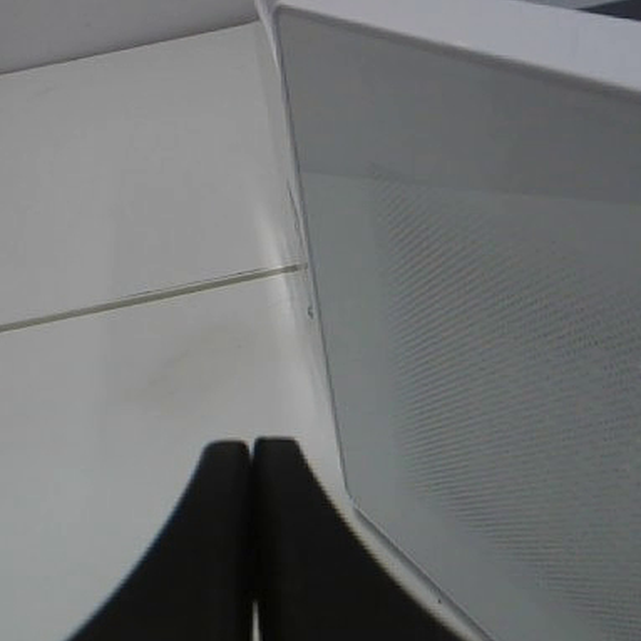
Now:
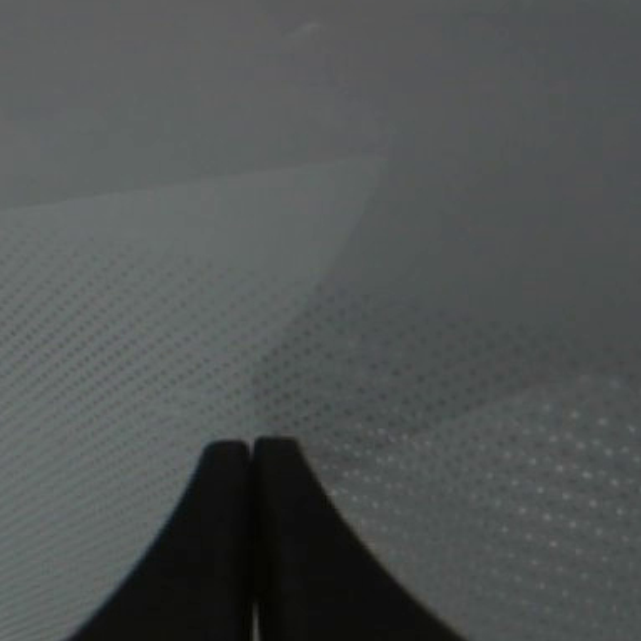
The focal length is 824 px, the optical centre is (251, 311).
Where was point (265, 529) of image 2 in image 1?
on the gripper
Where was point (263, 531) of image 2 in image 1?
on the gripper
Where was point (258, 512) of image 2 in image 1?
on the gripper
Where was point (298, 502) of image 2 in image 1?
on the gripper
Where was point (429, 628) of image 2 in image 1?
on the gripper
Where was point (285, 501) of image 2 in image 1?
on the gripper
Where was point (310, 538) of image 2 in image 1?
on the gripper
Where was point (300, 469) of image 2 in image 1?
on the gripper
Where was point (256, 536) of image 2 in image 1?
on the gripper
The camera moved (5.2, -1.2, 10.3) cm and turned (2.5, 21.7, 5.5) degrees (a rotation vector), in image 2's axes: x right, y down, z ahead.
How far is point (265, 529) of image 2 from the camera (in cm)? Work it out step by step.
Match in image 1: it moves with the camera, so can't triangulate
Depth by eye ~ 9.5 cm
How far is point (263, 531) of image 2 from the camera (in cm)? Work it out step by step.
Match in image 1: it moves with the camera, so can't triangulate
Depth by eye ~ 9.6 cm
